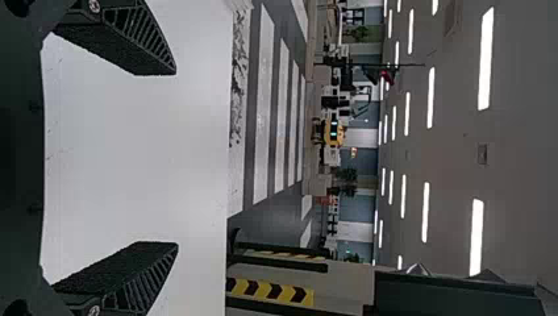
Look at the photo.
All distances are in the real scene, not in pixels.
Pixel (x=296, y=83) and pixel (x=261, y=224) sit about two hundred ninety-two centimetres from each other.
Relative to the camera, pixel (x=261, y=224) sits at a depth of three hundred fifty-three centimetres.
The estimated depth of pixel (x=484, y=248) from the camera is three hundred thirty-nine centimetres.
